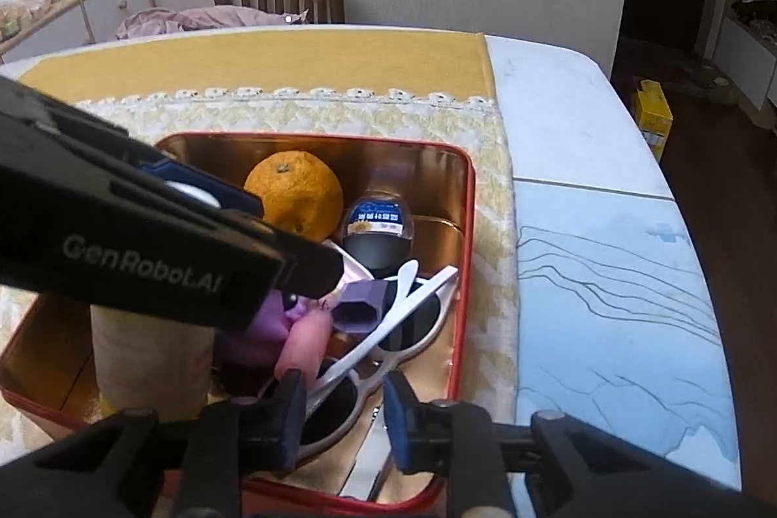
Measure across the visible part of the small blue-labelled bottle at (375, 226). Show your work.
Actual size: about 4.3 cm
Edge pixels: (354, 206), (409, 258)
Size in pixels = sqrt((409 - 354)^2 + (258 - 206)^2) = 76 px
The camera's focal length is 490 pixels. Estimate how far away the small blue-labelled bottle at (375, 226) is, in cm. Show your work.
Distance = focal length * actual size / size in pixels = 490 * 4.3 / 76 = 27.7 cm
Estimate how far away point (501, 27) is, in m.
1.100
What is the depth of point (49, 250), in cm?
6.8
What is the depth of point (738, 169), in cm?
148.0
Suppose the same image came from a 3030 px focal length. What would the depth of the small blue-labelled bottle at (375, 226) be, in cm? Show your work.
Distance = focal length * actual size / size in pixels = 3030 * 4.3 / 76 = 171.4 cm
